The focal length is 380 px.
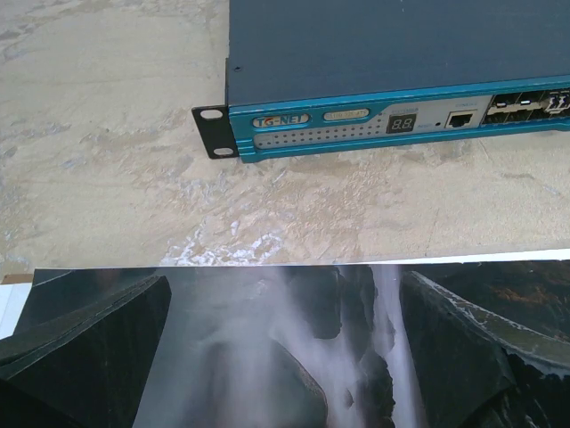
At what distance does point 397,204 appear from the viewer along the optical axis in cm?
21.6

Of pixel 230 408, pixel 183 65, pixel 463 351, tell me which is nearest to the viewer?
pixel 463 351

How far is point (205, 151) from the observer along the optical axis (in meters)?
0.248

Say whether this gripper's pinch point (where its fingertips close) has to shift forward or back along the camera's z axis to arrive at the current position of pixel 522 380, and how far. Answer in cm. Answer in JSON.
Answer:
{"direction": "back", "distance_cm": 8.1}

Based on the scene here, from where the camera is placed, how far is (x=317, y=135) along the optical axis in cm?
22.4

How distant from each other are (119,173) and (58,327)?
0.552 feet

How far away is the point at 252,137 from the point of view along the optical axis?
22.3 cm

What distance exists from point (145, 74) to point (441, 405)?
286mm

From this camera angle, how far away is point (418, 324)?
4.97 inches

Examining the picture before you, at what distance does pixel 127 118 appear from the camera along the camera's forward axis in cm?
26.9

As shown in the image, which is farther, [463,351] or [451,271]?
[451,271]

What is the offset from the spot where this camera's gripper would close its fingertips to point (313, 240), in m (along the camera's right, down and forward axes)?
(0.016, -0.012, 0.061)

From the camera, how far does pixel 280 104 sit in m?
0.205

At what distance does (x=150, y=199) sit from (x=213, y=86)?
99 millimetres

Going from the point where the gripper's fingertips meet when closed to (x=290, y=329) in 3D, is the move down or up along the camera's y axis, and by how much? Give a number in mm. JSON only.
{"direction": "down", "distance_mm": 29}

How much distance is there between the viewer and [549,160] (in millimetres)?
223

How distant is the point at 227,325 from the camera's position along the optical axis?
0.611 ft

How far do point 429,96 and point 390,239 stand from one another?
8.0 centimetres

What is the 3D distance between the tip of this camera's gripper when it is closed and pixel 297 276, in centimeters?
4.9

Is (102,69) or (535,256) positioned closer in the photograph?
(535,256)

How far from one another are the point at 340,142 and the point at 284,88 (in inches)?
1.88

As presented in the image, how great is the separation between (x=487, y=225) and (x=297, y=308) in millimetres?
114

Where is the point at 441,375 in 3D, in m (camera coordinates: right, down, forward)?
(0.044, 0.046, 0.105)

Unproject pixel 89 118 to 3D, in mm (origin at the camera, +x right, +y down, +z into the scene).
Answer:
(-136, -66, 272)

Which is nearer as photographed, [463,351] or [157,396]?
[463,351]

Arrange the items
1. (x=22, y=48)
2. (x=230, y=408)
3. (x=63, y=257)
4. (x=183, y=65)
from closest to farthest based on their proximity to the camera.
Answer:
(x=230, y=408) < (x=63, y=257) < (x=183, y=65) < (x=22, y=48)

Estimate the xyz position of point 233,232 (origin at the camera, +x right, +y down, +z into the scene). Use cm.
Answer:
(-2.8, 1.0, 21.6)
